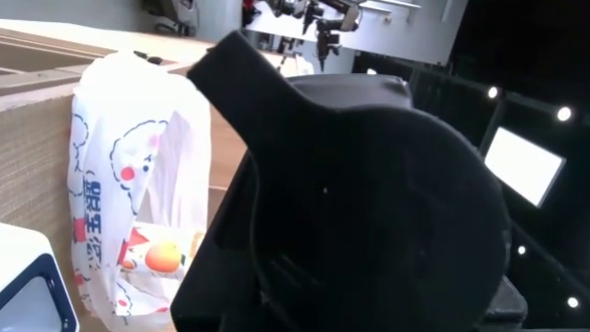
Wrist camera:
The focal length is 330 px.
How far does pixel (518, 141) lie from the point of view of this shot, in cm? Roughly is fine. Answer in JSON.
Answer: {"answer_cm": 289}
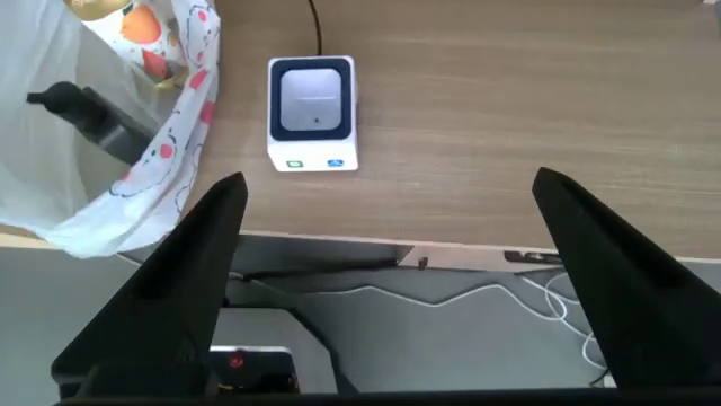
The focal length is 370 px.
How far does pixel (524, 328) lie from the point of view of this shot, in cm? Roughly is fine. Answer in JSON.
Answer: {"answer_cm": 107}
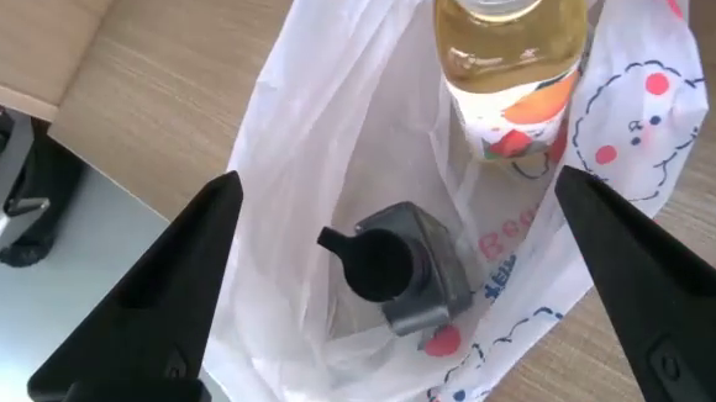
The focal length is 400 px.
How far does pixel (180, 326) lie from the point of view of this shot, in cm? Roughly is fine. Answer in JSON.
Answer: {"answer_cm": 8}
